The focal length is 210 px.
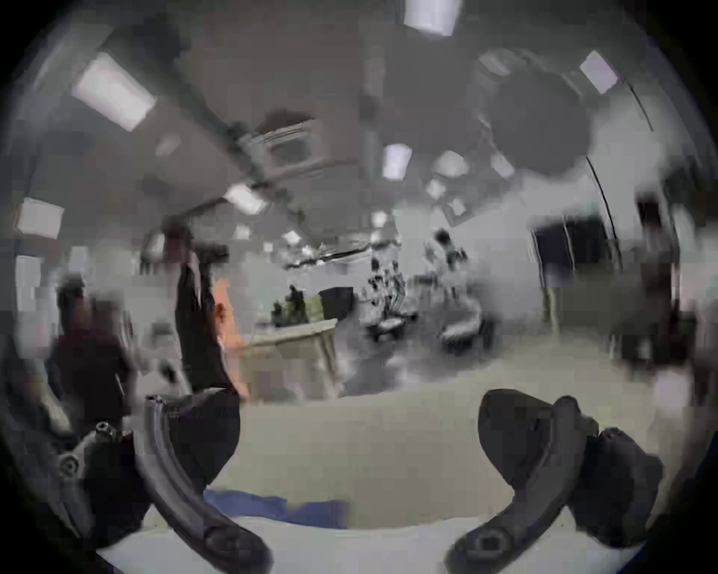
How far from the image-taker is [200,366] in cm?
98.0

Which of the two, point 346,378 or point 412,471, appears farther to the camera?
point 346,378

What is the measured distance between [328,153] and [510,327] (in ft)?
13.027

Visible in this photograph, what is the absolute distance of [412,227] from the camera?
5955 mm

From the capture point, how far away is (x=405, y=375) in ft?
7.383

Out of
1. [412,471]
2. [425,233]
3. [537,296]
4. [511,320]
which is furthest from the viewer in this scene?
[425,233]

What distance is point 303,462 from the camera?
53.2 centimetres

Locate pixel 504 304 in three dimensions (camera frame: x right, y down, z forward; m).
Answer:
(2.274, 0.254, 2.837)

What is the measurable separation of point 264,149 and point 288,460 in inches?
136.69

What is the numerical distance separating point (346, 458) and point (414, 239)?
5970 millimetres

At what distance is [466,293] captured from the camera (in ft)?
8.027

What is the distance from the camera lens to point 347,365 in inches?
117.57

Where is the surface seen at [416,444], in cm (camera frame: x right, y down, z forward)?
(19.2, 53.0, 57.8)

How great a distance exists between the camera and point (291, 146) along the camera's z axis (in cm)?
257.5

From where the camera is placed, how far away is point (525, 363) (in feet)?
2.936

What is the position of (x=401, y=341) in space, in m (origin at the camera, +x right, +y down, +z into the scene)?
(0.778, 0.980, 3.760)

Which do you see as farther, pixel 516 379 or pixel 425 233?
pixel 425 233

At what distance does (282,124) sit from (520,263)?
3.829 metres

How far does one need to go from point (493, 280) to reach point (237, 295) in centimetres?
732.4

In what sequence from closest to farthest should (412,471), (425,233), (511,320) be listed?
1. (412,471)
2. (511,320)
3. (425,233)

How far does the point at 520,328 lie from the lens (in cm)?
251.6

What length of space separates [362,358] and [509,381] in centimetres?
256.5

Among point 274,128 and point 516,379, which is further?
point 274,128
